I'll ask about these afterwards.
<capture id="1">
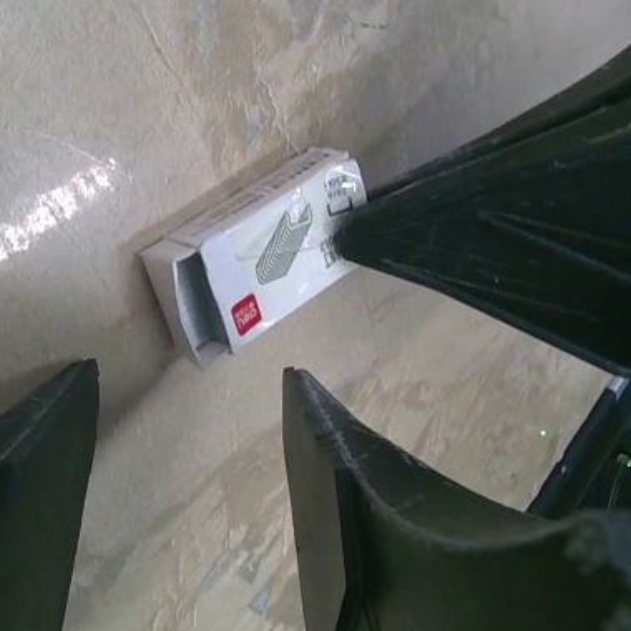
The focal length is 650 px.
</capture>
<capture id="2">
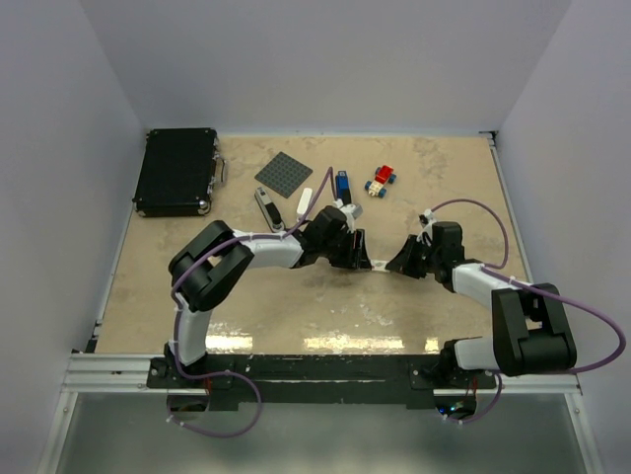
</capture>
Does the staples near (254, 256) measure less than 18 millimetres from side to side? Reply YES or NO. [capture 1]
NO
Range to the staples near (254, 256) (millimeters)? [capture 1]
158 millimetres
